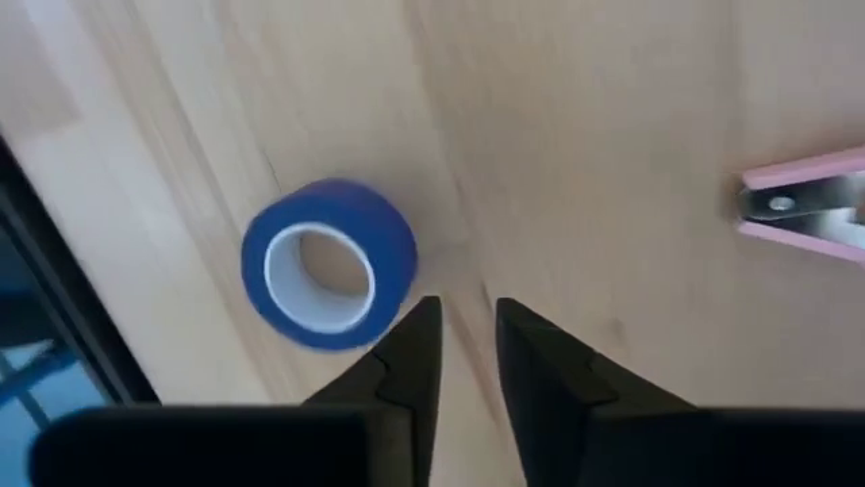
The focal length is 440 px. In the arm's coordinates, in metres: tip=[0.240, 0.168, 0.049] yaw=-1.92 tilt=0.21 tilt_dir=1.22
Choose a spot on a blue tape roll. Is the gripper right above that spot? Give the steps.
Blue tape roll: at (329, 319)
Where the gripper would land: (492, 235)
Gap right in the image ≈ -0.058 m
Gap up in the image ≈ -0.030 m
Image right, in the arm's axes = (cos(yaw), sin(yaw)) = (cos(-1.92), sin(-1.92)) = (-0.342, -0.940)
Image up, in the arm's axes = (-sin(yaw), cos(yaw)) = (0.940, -0.342)
Move = gap right · image right + gap up · image up = -0.058 · (-0.342, -0.940) + (-0.030) · (0.940, -0.342) = (-0.008, 0.065) m
New position = tip + move = (0.240, 0.168) + (-0.008, 0.065) = (0.232, 0.233) m
Length of the move = √((-0.008)² + 0.065²) = 0.065 m
Lined up (within 0.02 m)? 0.065 ≥ 0.02, so no
